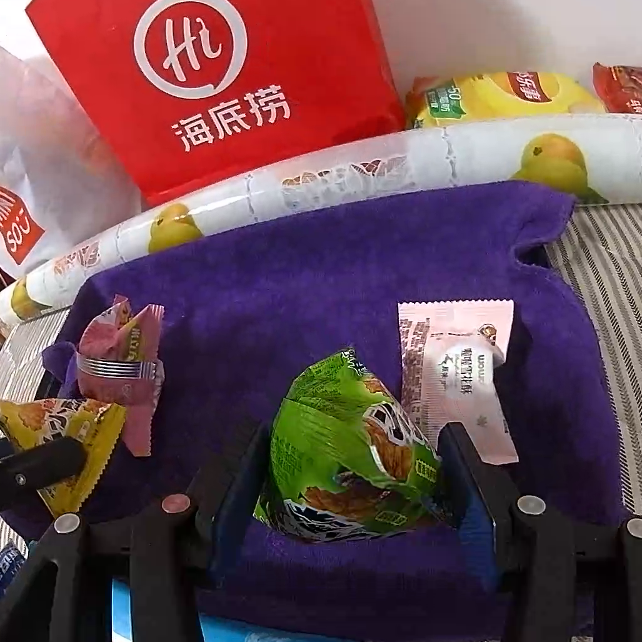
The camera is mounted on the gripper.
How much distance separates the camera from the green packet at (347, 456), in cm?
Approximately 9 cm.
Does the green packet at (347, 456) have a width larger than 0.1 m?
no
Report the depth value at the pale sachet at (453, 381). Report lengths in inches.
Around 6 in.
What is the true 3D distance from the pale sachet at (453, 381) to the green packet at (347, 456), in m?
Close to 0.07 m.
